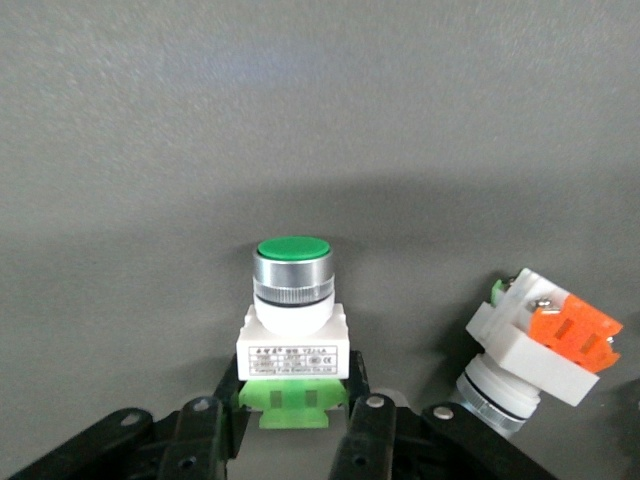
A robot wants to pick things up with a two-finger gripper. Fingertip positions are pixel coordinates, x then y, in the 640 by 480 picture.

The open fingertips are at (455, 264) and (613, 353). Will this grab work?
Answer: Yes

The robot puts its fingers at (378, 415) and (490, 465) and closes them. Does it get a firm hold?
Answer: No

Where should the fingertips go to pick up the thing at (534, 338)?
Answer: [[461, 425], [556, 244]]

